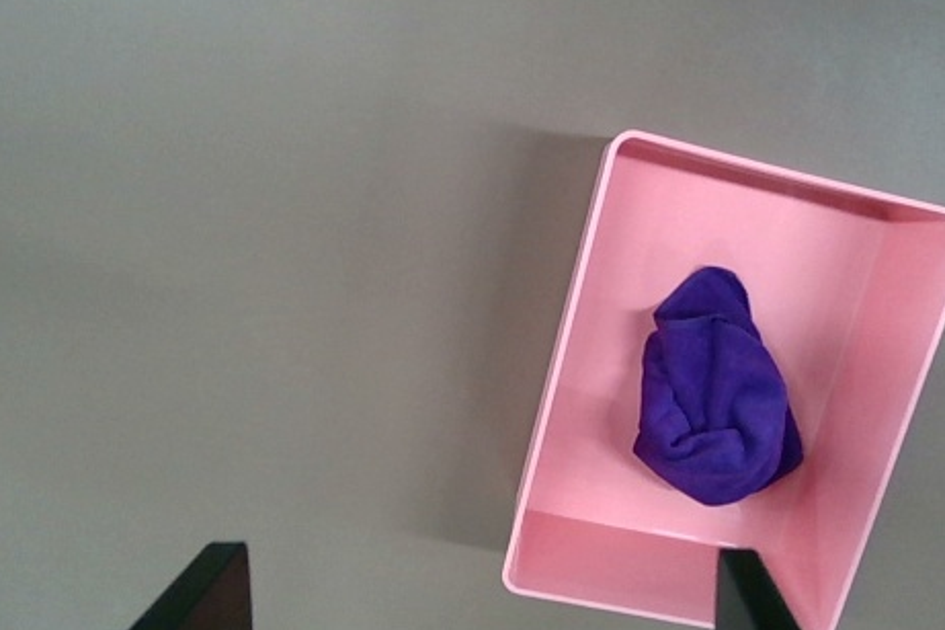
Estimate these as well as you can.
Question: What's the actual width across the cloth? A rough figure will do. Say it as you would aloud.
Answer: Eleven centimetres.

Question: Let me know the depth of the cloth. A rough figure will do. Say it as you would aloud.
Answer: Fifty-seven centimetres.

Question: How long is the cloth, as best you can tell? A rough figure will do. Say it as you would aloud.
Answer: Fifteen centimetres.

